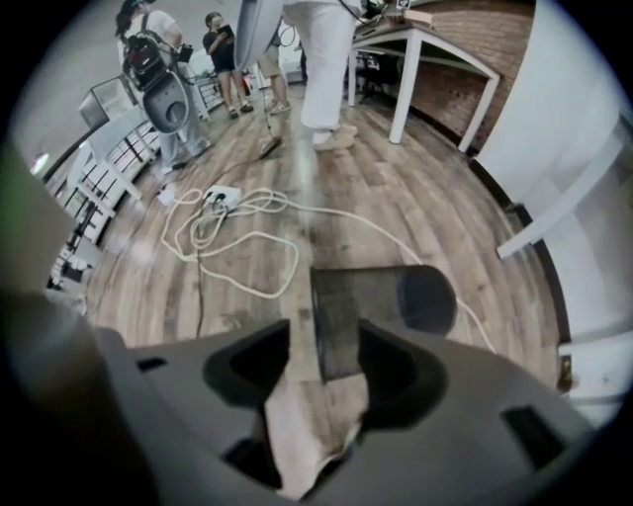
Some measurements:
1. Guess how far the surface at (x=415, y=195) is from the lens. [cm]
Roughly 59.1cm from the viewpoint.
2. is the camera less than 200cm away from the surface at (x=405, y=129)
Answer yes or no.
Yes.
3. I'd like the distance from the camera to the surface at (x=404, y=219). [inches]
Approximately 20.8in.
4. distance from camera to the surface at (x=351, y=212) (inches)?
Maybe 21.8in.
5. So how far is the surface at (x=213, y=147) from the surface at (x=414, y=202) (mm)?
That's roughly 1647mm.
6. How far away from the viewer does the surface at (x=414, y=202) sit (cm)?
57.2cm.
